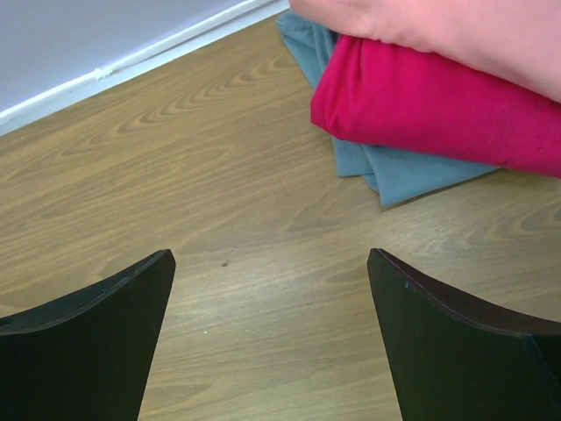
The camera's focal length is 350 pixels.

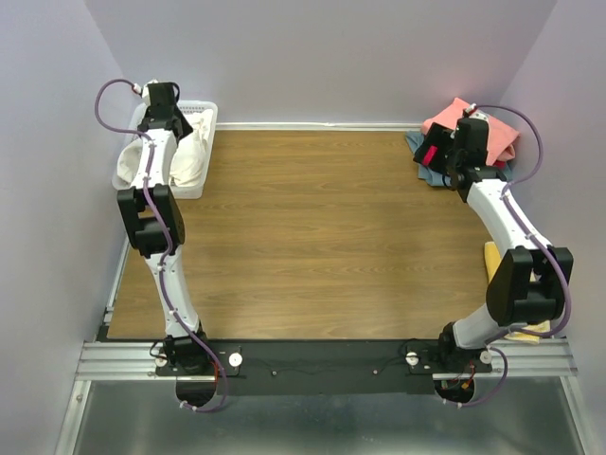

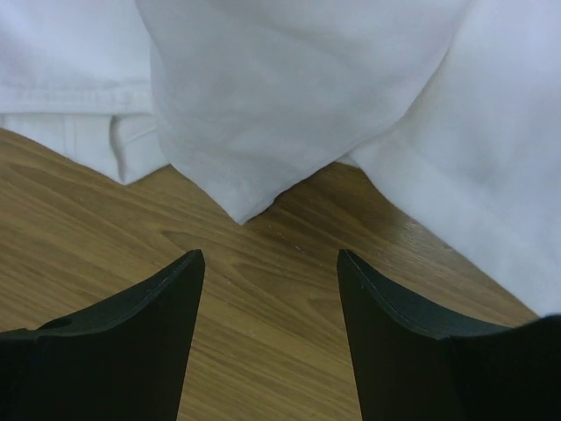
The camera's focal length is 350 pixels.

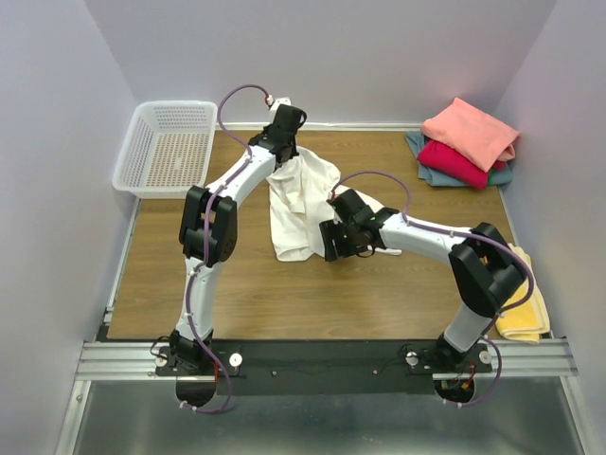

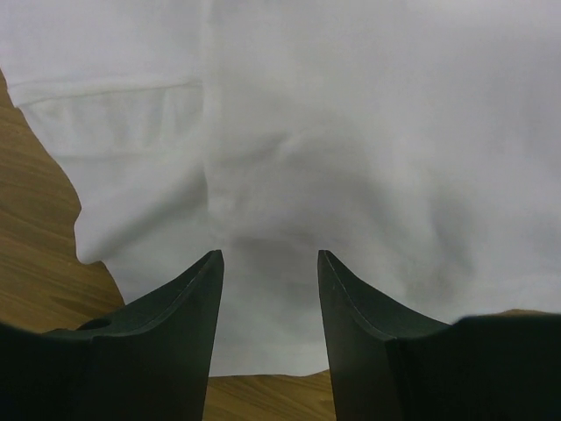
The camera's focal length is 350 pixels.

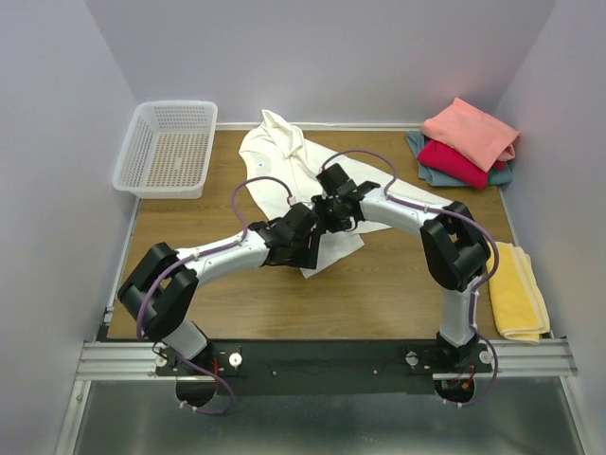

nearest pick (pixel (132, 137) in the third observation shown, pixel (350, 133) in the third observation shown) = pixel (350, 133) in the third observation shown
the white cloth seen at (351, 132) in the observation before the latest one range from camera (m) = 0.143
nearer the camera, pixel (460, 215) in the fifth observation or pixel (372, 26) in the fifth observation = pixel (372, 26) in the fifth observation
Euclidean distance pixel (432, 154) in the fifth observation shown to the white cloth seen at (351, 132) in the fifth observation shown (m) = 0.034
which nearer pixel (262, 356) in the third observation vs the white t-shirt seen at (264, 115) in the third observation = white t-shirt seen at (264, 115) in the third observation
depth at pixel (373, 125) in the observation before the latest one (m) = 0.140
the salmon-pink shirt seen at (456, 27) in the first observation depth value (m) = 0.222
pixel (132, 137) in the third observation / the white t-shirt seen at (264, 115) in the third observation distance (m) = 0.071
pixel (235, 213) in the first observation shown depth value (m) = 0.372
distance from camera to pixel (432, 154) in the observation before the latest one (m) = 0.140
